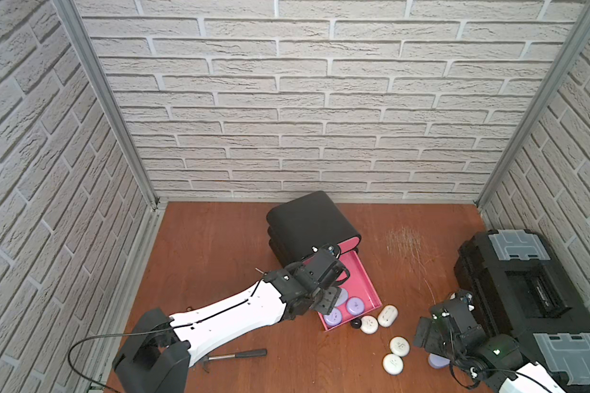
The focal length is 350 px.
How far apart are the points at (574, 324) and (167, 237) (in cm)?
111.8
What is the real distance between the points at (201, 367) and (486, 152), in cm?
106.2
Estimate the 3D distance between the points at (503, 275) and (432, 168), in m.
0.459
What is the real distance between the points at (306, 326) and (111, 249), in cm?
61.1
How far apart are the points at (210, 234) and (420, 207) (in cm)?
73.8
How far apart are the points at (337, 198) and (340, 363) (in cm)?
59.2
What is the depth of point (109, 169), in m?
0.997
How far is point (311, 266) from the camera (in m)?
0.644
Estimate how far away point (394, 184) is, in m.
1.221
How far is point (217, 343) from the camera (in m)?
0.494
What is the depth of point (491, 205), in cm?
123.2
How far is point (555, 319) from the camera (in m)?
0.758
